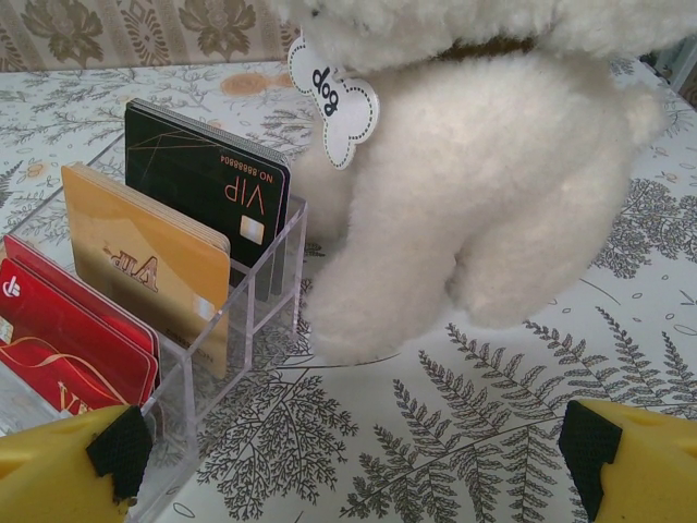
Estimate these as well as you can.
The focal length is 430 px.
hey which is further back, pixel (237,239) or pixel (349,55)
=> pixel (237,239)
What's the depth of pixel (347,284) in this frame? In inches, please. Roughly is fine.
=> 6
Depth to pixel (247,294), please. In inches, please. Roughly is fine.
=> 6
